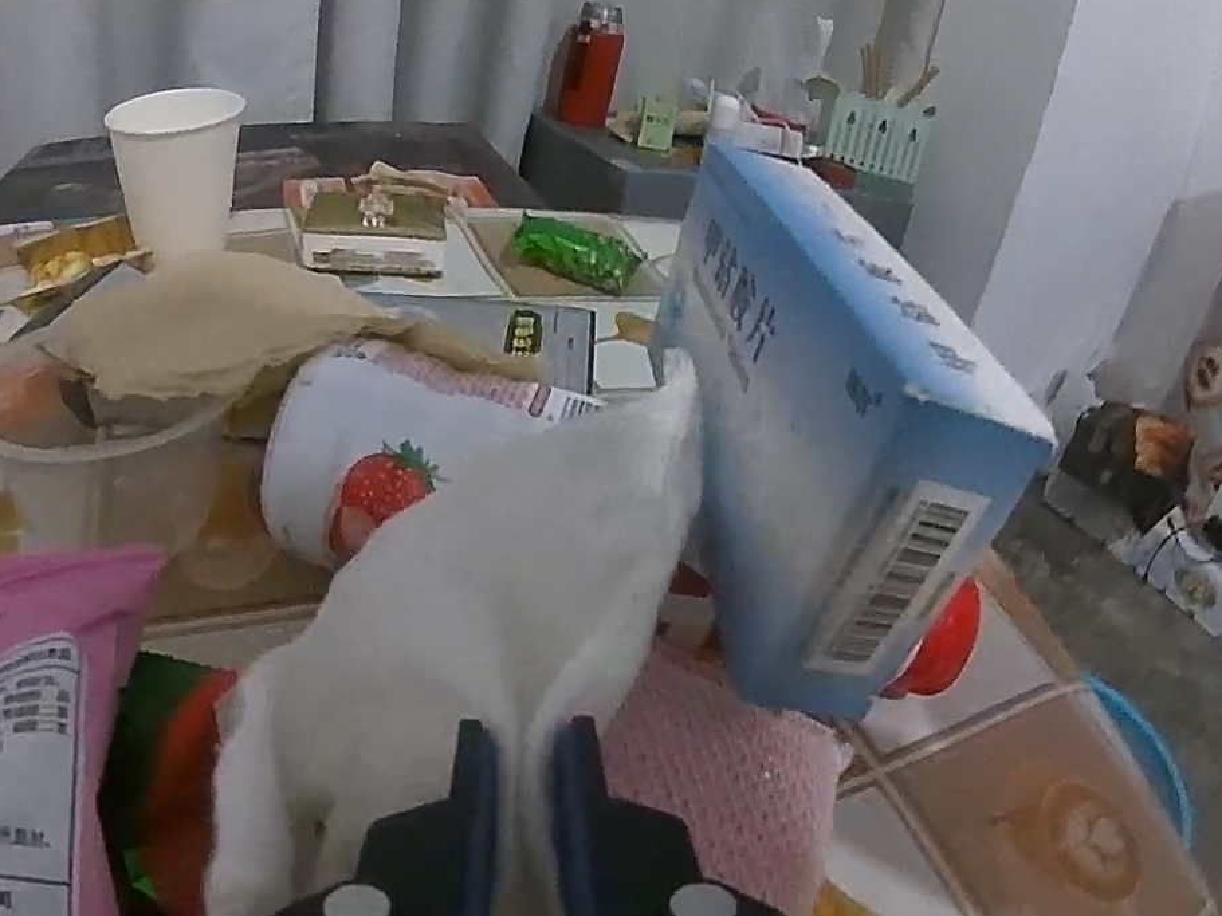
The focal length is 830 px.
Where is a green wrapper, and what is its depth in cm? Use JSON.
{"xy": [589, 256], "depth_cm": 44.0}
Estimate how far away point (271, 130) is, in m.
0.85
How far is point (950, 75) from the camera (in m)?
1.08
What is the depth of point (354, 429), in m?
0.21
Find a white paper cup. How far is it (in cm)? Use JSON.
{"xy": [172, 141], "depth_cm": 35.0}
